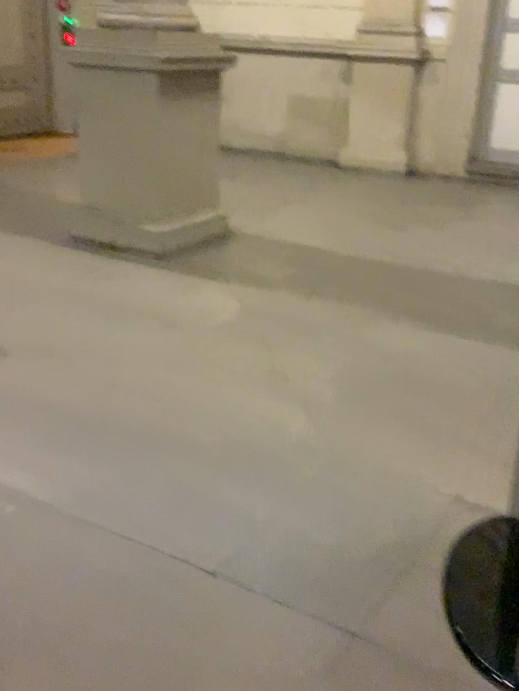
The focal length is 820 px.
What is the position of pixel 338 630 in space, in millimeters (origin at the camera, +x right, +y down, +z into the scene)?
(219, 792, 2281)

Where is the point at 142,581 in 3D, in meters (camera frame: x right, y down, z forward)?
(-0.35, 0.70, 2.45)

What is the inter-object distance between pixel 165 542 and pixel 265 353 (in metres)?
1.68

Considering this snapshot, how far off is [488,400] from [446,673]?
179cm

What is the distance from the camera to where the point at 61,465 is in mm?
3064

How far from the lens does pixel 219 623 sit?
7.52 feet

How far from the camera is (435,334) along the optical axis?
4.52 meters

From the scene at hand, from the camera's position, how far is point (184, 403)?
142 inches

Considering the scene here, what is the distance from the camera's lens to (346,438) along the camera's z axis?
3.35 m

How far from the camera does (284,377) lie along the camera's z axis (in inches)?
154

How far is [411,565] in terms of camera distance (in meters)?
2.57

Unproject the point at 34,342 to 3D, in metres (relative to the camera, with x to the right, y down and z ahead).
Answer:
(-1.14, -0.02, 4.18)

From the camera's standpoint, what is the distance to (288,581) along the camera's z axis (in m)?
2.48

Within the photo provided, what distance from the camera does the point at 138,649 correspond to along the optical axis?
218 centimetres
